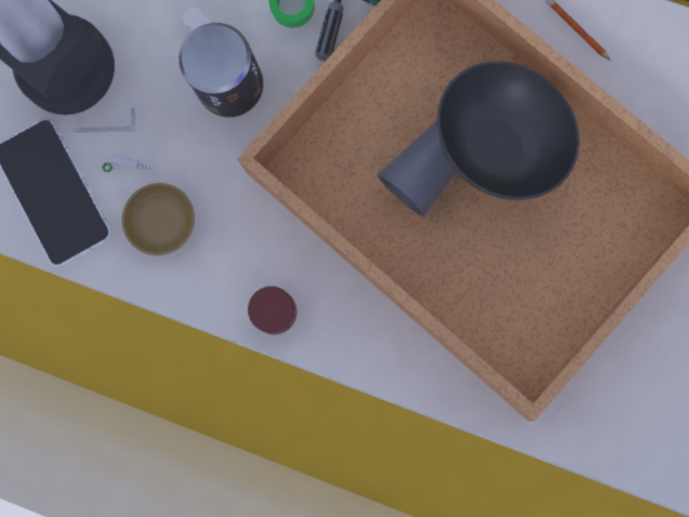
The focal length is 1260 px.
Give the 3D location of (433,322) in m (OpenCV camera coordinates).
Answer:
(0.089, 0.064, 1.256)

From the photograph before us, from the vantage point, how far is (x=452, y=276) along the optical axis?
4.374ft

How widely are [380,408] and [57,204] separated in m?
0.948

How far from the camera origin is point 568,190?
1.337 metres

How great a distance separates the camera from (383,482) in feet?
7.087

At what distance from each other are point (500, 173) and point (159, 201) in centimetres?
36.9

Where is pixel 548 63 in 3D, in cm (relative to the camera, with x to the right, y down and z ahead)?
(21.1, -20.1, 129.5)

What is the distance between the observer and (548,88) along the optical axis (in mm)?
1284

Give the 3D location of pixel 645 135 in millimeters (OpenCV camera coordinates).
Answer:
(304, -124, 1267)

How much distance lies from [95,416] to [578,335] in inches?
29.40

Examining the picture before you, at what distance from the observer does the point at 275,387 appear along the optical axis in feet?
7.194

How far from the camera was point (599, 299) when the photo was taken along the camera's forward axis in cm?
132.0

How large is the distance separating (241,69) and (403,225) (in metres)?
0.241

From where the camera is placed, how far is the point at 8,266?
7.383 feet

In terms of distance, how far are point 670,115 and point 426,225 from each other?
287 millimetres

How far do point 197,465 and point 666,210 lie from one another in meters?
0.682

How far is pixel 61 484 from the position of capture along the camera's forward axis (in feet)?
3.426

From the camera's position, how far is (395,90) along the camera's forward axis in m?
1.363
